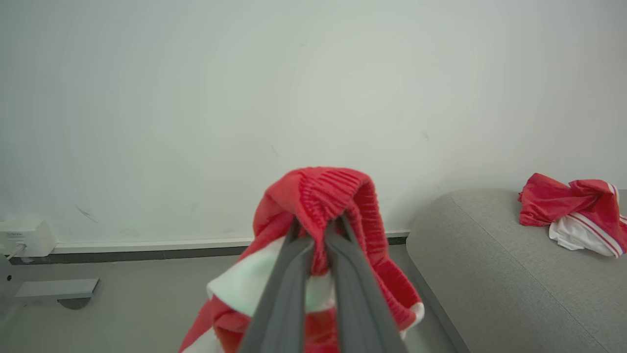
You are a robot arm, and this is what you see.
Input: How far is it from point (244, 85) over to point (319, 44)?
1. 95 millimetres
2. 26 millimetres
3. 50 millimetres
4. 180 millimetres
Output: 4
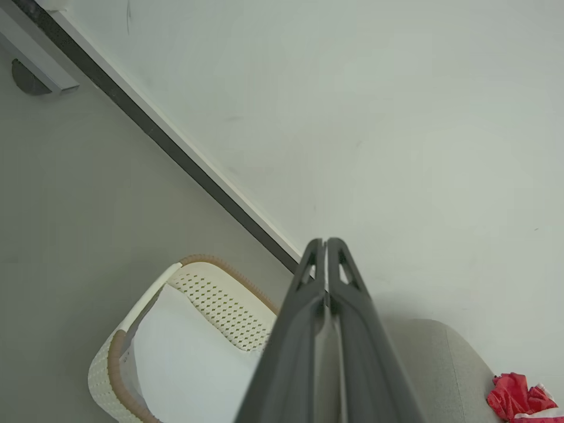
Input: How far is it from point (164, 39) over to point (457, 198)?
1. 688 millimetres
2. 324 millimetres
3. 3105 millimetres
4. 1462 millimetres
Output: 1
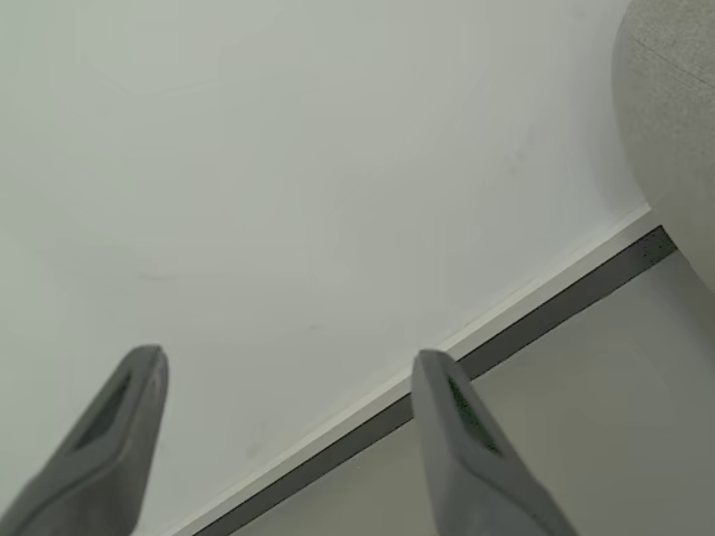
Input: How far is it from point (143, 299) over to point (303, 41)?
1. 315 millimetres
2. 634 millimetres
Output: 1
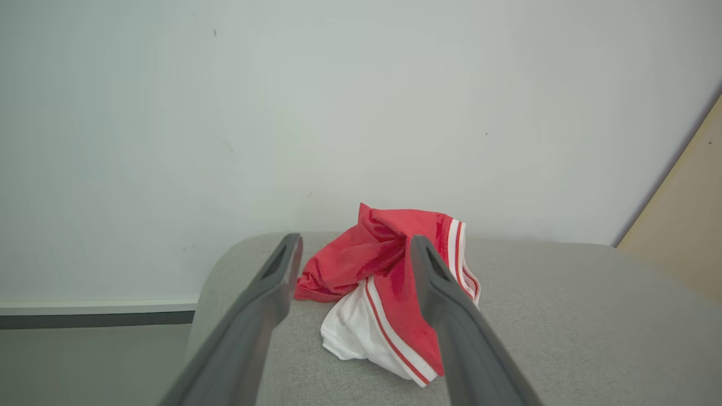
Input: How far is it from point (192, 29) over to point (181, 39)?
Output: 22 millimetres
